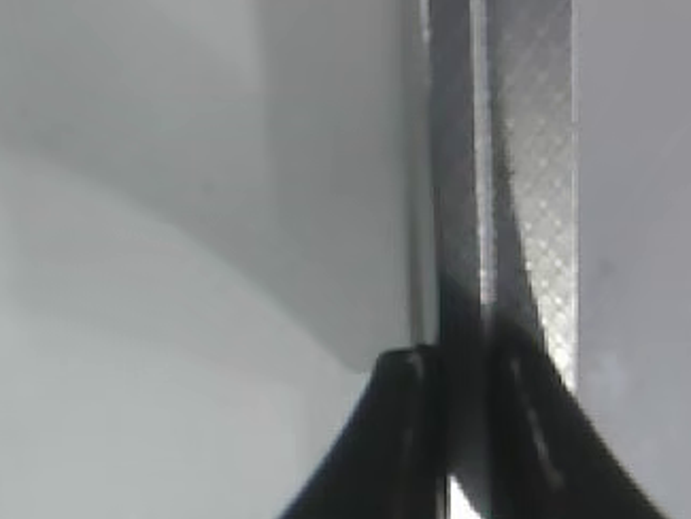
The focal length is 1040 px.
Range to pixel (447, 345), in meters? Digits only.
0.129
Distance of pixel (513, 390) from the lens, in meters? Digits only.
0.105
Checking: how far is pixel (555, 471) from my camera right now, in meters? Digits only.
0.090
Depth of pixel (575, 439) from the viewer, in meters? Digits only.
0.095
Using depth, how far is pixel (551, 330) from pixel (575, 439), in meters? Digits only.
0.038
